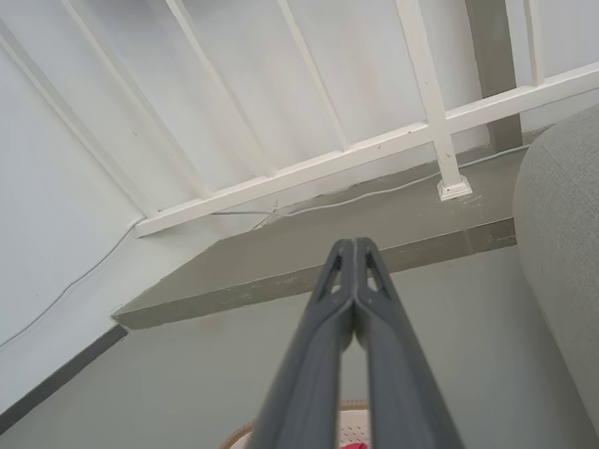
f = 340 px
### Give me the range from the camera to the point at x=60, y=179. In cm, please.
88.5 cm

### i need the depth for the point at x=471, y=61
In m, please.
0.801 m

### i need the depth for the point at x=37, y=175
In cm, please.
86.0 cm

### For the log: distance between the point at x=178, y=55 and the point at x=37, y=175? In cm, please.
45.0 cm

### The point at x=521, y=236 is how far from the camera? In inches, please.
16.5 in

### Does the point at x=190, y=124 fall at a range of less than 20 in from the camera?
no

